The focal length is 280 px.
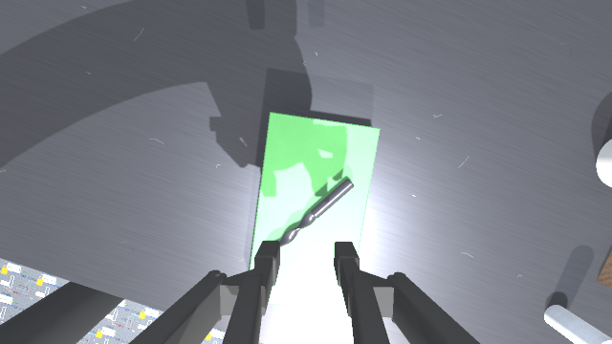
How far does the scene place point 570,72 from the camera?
9.19 inches

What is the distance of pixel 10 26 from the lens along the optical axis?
0.219m

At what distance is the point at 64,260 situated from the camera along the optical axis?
0.798 ft

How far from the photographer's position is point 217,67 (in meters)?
0.226

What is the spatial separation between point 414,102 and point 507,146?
0.299 feet

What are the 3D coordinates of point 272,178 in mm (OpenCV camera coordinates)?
(-26, 5, 214)

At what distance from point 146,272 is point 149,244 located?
27mm

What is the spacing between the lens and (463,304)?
10.13 inches

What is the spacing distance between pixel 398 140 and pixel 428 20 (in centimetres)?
10.0

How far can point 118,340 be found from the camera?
49.01 inches

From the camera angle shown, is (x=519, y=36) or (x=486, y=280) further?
(x=486, y=280)

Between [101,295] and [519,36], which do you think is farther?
[101,295]

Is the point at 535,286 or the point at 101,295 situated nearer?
the point at 535,286

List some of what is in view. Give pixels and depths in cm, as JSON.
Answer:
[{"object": "cylinder", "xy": [574, 327], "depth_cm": 23.4}, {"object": "box", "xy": [297, 188], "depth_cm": 21.6}]

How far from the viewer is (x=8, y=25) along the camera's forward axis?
219 millimetres

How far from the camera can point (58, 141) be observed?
231 mm

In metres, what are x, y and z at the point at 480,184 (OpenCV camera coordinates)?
(0.154, 0.011, 0.244)

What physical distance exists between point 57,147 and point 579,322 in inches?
18.29
